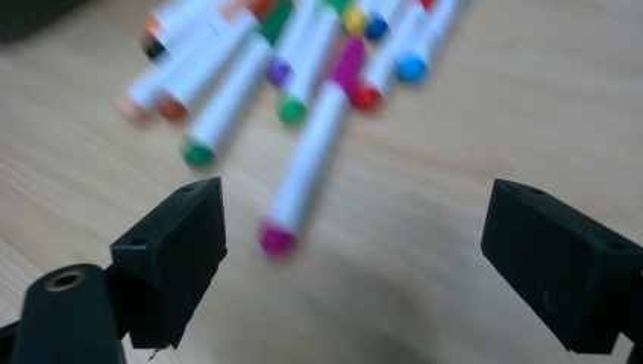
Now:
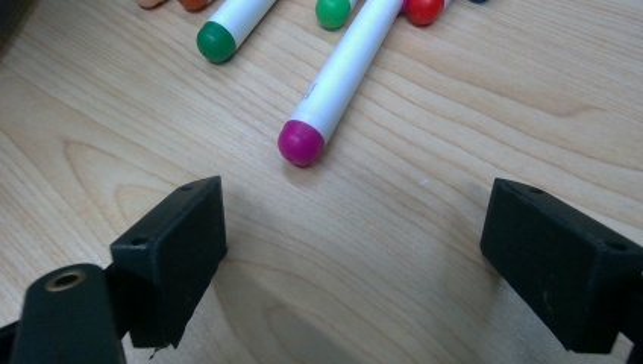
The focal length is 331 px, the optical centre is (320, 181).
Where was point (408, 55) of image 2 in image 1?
[359, 140]
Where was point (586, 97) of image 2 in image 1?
[505, 160]
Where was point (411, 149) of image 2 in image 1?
[369, 224]
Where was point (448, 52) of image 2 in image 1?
[391, 133]
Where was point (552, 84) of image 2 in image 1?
[478, 151]
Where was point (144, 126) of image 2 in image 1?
hidden
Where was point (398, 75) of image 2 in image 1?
[352, 159]
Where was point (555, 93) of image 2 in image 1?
[481, 159]
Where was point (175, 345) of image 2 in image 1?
on the gripper
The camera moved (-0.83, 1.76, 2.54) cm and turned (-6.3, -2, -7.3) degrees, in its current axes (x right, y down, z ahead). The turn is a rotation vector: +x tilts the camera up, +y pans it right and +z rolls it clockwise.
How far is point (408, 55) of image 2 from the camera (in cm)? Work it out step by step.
Match in image 1: (359, 140)
Lens distortion: small
Corrected for the turn = (359, 140) rotated by (6.3, 2, 7.3) degrees = (379, 108)
Disparity in y = 108 - 55 = 53 px
Pixels from centre = 108 - 181 = -73 px
Depth = (focal length × move down - pixels from centre × move ahead) / disparity = (331 × 1.76 - (-73) × 2.54) / 53 = (582.56 - (-185.42)) / 53 = 767.98 / 53 = 14.5 cm
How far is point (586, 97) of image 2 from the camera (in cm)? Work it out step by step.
Match in image 1: (505, 160)
Lens distortion: small
Corrected for the turn = (505, 160) rotated by (6.3, 2, 7.3) degrees = (526, 148)
Disparity in x = 526 - 586 = -60 px
Pixels from centre = 526 - 320 = 206 px
Depth = (focal length × move right - pixels from centre × move ahead) / disparity = (331 × (-0.83) - 206 × 2.54) / (-60) = (-274.73 - 523.24) / (-60) = -797.97 / (-60) = 13.3 cm
